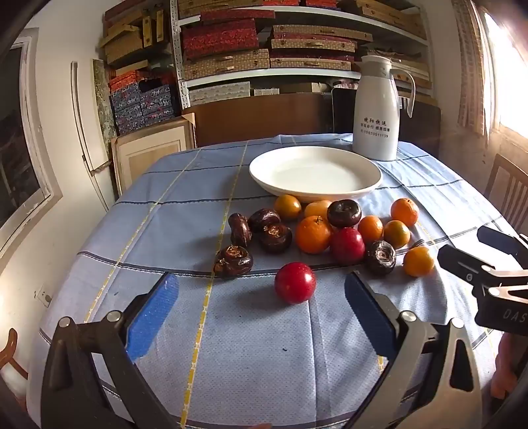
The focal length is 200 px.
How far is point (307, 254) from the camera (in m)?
0.236
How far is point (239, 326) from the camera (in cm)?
16.8
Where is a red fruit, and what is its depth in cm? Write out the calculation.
Pixel: (296, 277)
Endpoints: (282, 298), (308, 266)
Span in the image = √((308 - 282)² + (298 - 266)²) = 41 px
True span ≈ 3.7 cm
Depth = focal length × true span / span in the image = 200 × 3.7 / 41 = 18.0 cm
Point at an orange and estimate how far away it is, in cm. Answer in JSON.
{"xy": [404, 209], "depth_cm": 23.7}
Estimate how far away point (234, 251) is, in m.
0.224
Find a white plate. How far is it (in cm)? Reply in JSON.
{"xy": [312, 173], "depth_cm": 40.7}
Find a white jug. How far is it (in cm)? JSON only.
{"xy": [376, 114], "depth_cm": 41.4}
